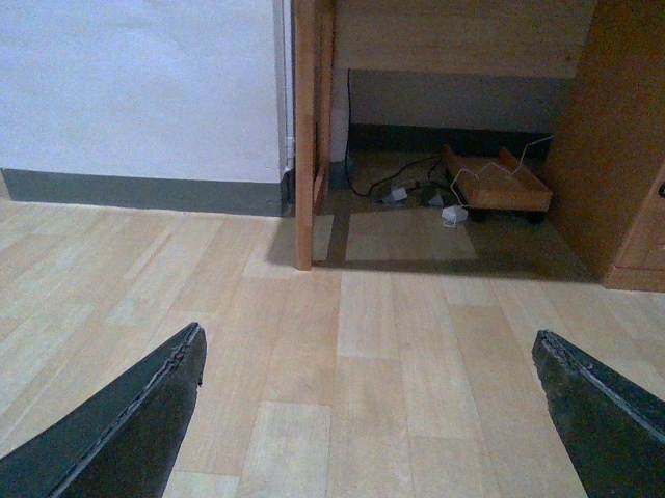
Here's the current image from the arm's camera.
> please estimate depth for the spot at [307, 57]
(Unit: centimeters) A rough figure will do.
The spot at [307, 57] appears at a camera distance of 78 centimeters.
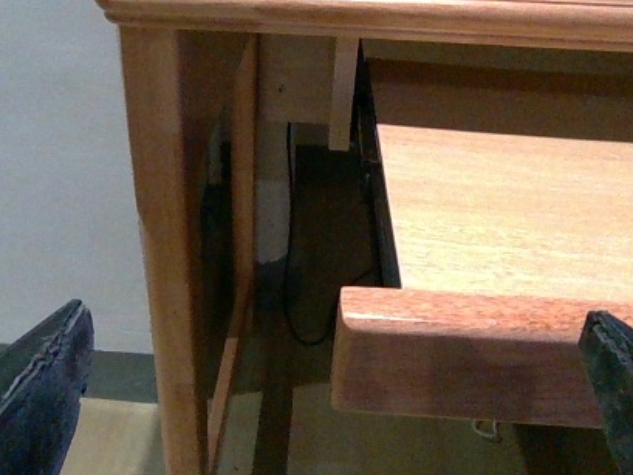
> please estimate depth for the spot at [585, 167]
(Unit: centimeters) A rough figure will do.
The spot at [585, 167] appears at a camera distance of 35 centimeters.
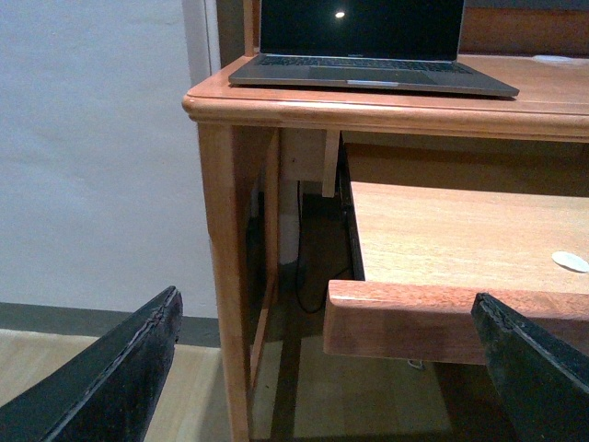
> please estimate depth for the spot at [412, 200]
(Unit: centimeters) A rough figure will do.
The spot at [412, 200] appears at a camera distance of 35 centimeters.
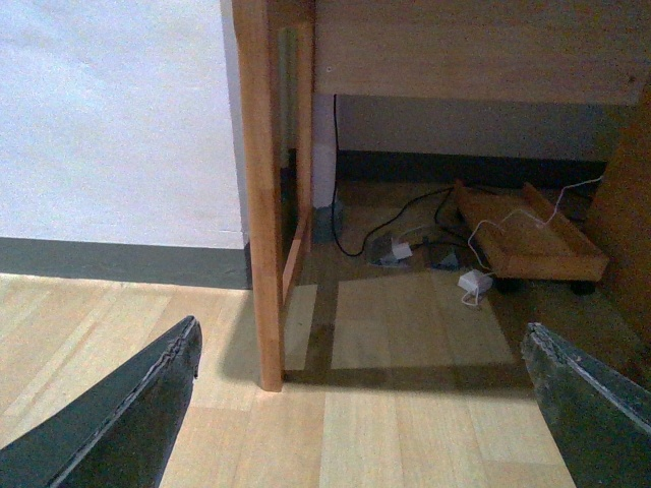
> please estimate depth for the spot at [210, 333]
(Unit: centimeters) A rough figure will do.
The spot at [210, 333] appears at a camera distance of 80 centimeters.
